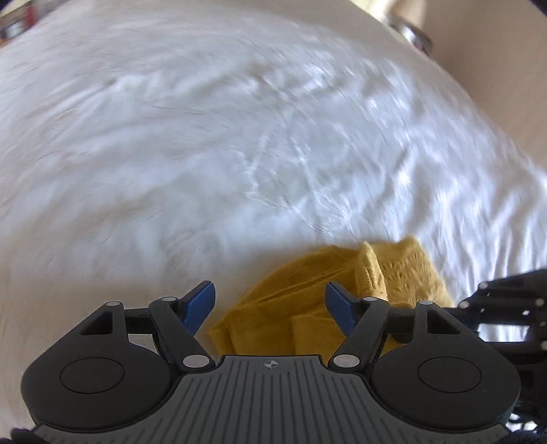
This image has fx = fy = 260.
Point (315, 241) and point (153, 69) differ in depth, and the closer of them is point (315, 241).
Along the camera's viewing axis, point (115, 36) is 13.8 inches out.
Point (270, 265) and point (307, 88) are 12.0 inches apart.
